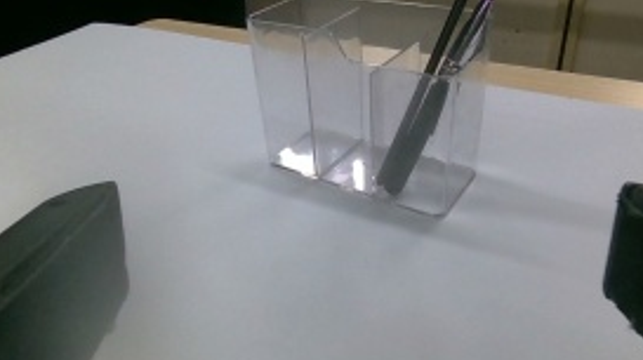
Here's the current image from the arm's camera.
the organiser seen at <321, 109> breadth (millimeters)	130
